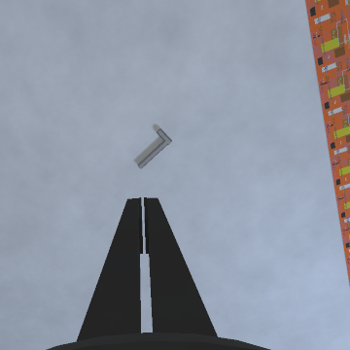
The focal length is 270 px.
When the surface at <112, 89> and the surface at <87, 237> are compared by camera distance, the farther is the surface at <87, 237>.
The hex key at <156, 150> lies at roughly 321 millimeters from the camera.
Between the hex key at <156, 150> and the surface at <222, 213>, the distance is 126 millimeters.
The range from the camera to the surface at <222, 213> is 369 millimeters.
